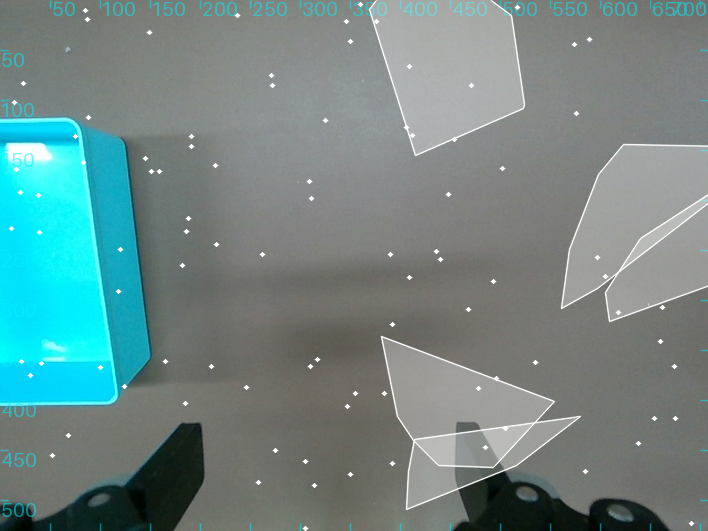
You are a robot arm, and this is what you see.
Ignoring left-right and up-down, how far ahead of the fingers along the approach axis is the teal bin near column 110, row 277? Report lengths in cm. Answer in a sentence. Moving straight along its axis, the tool tip reaches the level of the teal bin near column 110, row 277 after 33 cm.
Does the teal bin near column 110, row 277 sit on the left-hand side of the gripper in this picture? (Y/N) Y
